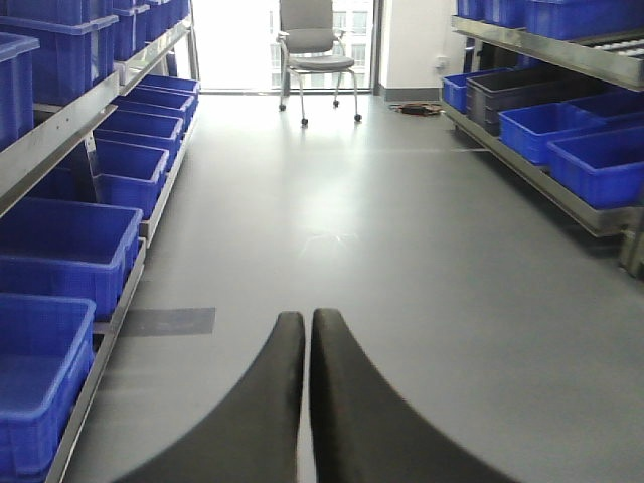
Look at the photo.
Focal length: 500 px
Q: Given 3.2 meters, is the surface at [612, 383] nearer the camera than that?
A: yes
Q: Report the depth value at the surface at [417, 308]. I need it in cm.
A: 170.4
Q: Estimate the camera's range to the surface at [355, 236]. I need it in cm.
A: 215.8
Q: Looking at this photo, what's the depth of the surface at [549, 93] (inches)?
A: 104.6
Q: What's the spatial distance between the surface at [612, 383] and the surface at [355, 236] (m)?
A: 1.071
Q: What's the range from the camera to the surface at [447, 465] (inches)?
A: 2.4
